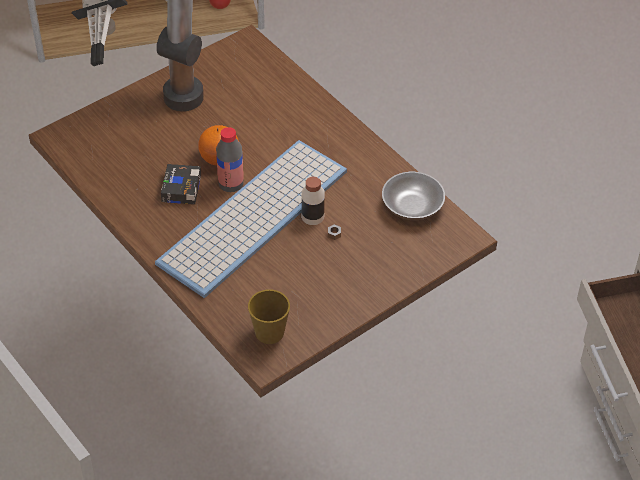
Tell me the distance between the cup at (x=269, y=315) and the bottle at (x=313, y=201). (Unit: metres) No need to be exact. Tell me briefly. Straight line: 0.3 m.
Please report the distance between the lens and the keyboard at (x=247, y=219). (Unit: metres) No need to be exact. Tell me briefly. 2.8 m or so.
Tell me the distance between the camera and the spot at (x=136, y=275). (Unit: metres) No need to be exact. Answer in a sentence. The camera is 3.9 m from the spot at (x=136, y=275).
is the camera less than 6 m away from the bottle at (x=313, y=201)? yes
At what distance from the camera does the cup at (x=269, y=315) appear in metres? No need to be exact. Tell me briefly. Approximately 2.7 m.
